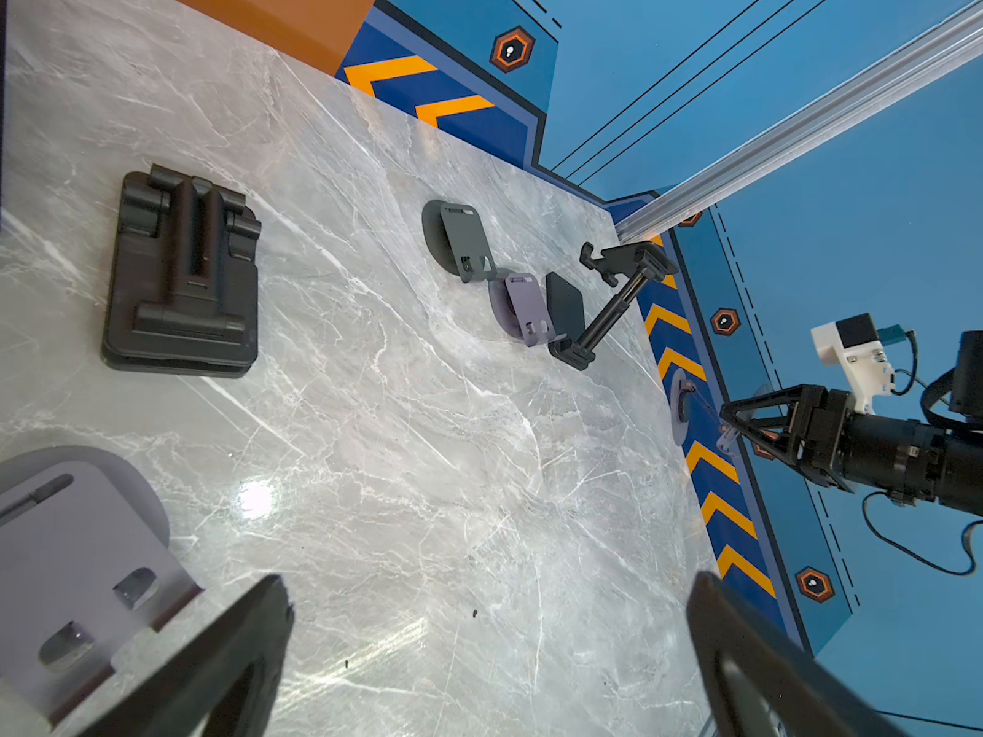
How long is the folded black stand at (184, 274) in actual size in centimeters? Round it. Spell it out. eleven centimetres
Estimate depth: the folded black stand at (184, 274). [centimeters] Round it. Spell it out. twenty-two centimetres
